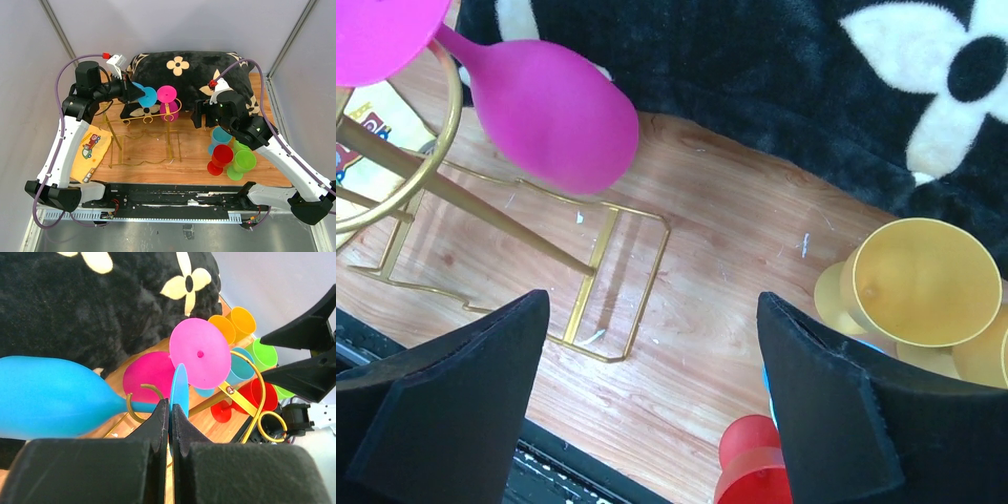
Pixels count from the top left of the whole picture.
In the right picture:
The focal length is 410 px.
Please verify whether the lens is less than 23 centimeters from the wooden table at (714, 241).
no
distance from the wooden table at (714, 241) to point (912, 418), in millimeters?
391
